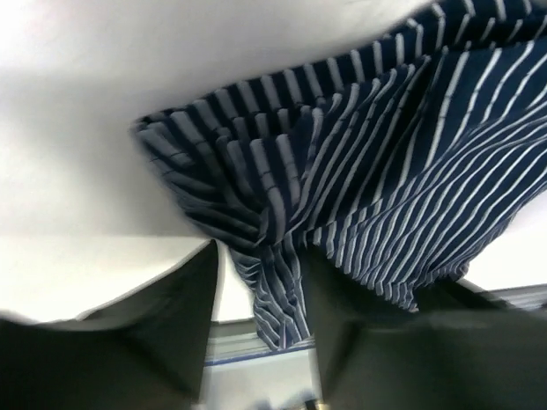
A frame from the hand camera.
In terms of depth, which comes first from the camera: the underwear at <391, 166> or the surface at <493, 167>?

the underwear at <391, 166>

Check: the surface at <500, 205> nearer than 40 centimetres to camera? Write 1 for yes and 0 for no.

1

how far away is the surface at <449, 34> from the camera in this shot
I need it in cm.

9.9 centimetres

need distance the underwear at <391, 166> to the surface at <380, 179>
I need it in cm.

0.7 centimetres

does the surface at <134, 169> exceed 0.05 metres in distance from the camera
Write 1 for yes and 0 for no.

1

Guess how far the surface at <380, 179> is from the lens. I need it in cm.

12.9 centimetres

